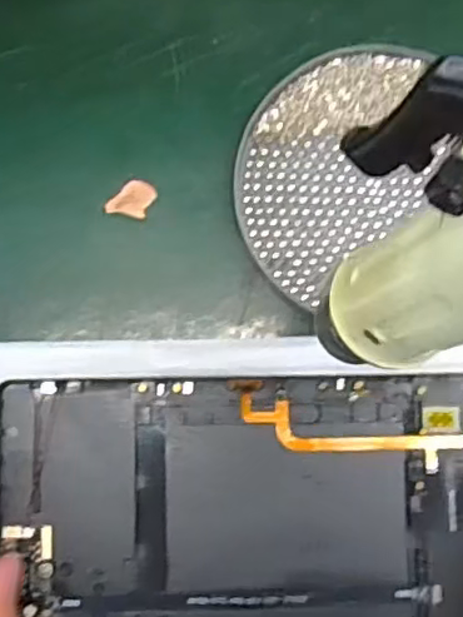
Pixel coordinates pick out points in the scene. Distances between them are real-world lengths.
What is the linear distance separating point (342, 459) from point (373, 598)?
57mm

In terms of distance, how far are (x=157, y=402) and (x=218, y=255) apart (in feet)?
0.221

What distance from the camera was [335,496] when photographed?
312 mm

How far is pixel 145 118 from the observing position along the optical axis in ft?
1.076

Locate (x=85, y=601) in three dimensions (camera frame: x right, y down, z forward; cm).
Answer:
(-6.0, 12.0, 30.5)

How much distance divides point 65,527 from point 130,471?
0.117 ft

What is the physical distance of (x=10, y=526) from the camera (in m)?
0.307

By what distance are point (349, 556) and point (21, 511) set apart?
137mm

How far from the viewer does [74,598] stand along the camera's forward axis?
0.306m

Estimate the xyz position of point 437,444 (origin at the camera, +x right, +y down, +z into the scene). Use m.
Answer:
(0.084, 0.056, 0.310)

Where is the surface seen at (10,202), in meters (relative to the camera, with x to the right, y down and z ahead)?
(-0.097, -0.047, 0.329)

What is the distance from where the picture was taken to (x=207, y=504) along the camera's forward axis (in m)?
0.310

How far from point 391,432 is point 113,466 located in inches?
4.56

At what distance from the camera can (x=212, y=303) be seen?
31.8cm

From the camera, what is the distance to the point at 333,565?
0.309m

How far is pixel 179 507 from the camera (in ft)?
1.015

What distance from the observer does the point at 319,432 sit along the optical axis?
0.313 meters

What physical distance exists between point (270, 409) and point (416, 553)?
0.082m
